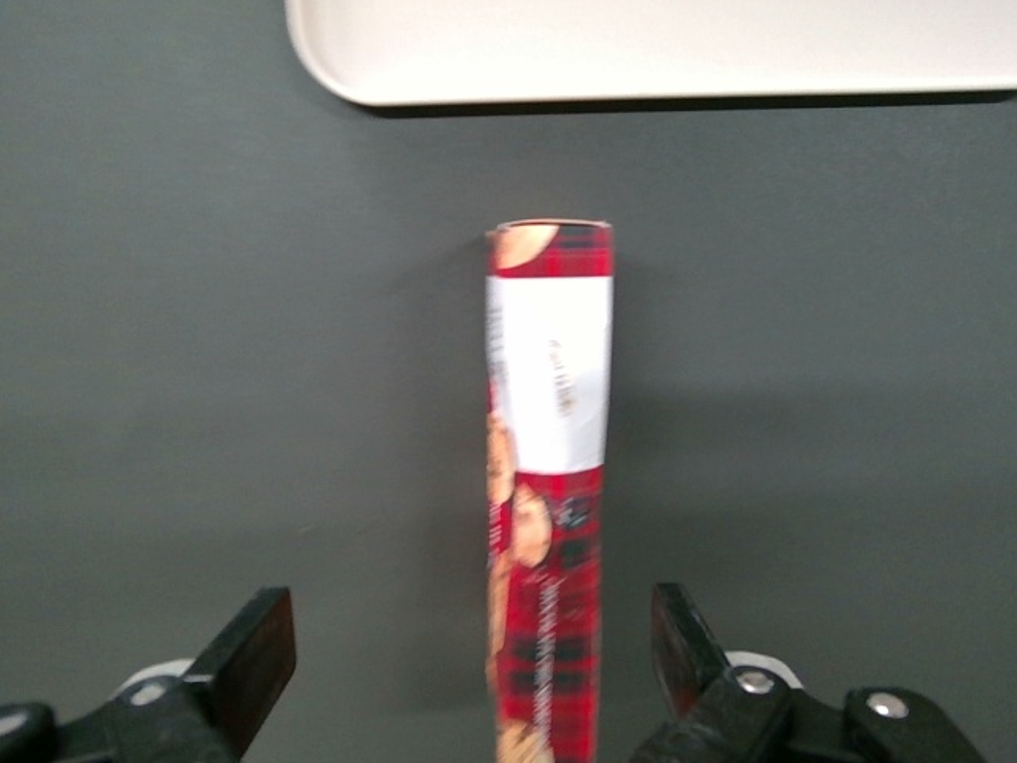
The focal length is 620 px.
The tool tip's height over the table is 15.7 cm.
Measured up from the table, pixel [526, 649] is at 9.0 cm.
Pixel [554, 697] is 9.0 cm above the table.
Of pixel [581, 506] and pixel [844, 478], pixel [581, 506] is higher.
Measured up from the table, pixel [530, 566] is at 9.1 cm.
